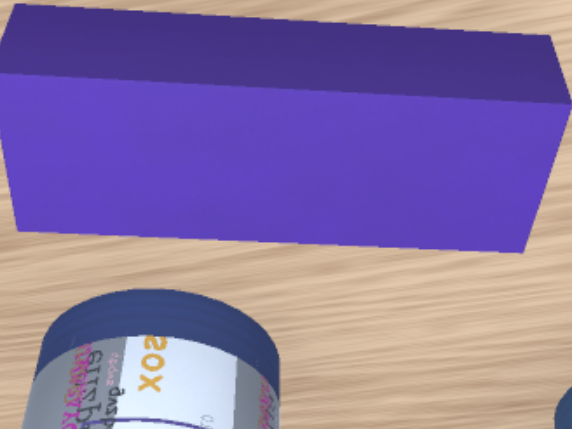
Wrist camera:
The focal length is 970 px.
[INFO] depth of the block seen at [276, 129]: 18 centimeters.
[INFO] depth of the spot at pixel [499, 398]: 28 centimeters.
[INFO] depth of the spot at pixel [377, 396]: 28 centimeters.
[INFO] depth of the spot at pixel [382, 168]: 19 centimeters.
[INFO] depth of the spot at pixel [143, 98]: 18 centimeters.
